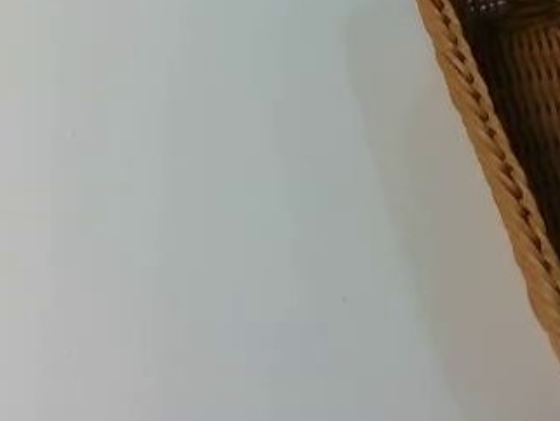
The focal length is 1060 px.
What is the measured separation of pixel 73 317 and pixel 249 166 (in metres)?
0.120

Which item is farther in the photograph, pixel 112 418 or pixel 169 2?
pixel 169 2

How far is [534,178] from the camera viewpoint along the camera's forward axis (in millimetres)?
518

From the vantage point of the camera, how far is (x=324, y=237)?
50.5 centimetres

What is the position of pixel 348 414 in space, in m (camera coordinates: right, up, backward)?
(0.028, -0.085, -0.443)

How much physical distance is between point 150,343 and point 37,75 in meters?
0.189

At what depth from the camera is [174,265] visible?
1.620ft

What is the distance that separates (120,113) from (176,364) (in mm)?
160

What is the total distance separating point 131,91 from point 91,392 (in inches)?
7.31

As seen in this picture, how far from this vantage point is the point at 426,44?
1.962ft

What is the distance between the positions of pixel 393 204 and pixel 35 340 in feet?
0.591

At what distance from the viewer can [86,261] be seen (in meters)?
0.494

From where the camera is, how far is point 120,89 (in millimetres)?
572

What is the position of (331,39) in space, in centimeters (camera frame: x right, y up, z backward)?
(2.9, 9.7, -60.1)

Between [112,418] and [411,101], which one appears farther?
[411,101]

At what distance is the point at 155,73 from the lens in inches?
22.86

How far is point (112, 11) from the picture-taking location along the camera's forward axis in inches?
24.23

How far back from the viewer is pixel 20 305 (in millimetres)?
479

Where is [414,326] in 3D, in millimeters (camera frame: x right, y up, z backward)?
(60, -51, -471)

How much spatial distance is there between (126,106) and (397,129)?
14.3 centimetres
